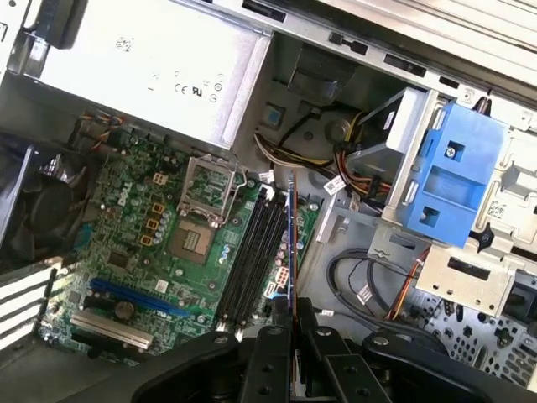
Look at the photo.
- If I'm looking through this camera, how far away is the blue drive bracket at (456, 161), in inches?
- about 8.0 in
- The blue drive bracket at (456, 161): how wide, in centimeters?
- about 4.5 cm
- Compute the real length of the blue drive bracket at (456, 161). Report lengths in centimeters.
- about 8.1 cm
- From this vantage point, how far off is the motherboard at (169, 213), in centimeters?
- about 35.4 cm
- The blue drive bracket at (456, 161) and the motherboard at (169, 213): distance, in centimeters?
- about 27.1 cm
